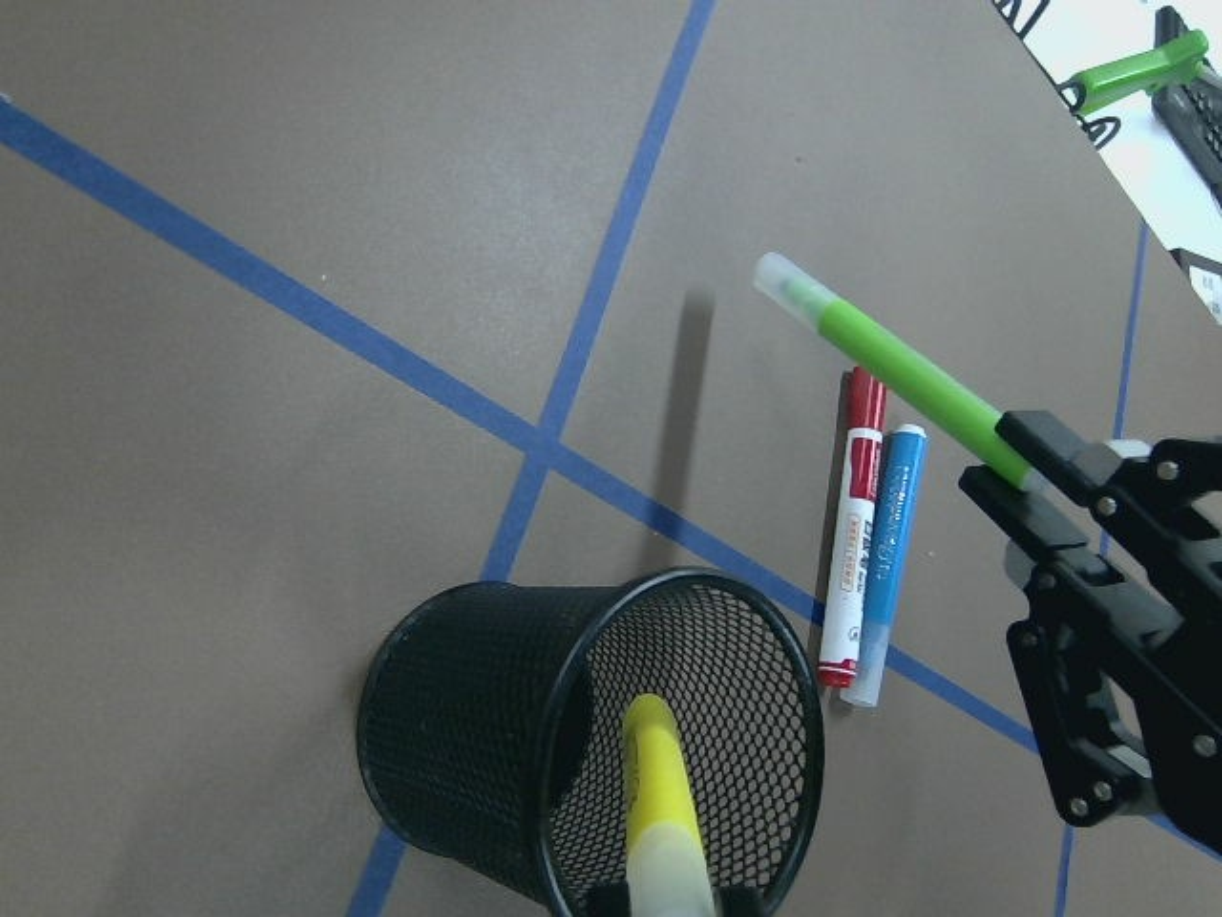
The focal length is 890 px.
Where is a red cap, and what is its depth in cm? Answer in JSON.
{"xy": [863, 400], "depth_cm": 40.2}
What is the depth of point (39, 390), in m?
0.21
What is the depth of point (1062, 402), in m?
0.54
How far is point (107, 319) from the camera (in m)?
0.22
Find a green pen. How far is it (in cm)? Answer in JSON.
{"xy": [919, 381], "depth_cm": 29.5}
